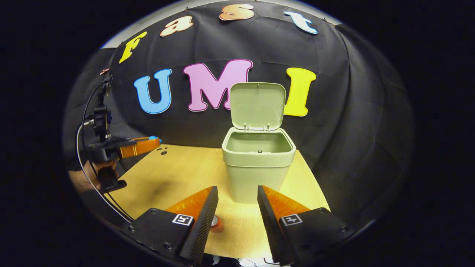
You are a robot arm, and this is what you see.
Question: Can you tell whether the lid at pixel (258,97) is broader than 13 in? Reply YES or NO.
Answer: NO

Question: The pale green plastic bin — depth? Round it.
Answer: Roughly 20 in

